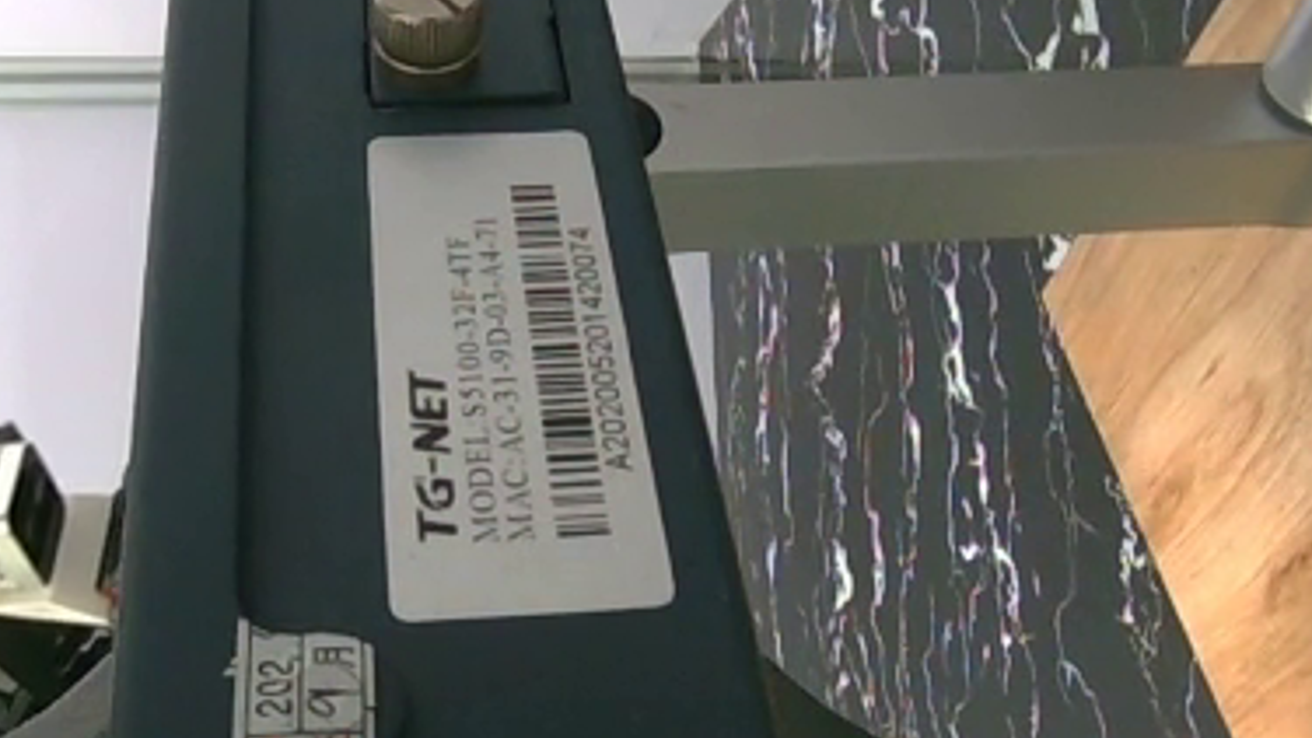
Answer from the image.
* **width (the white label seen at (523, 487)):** 2 centimeters.
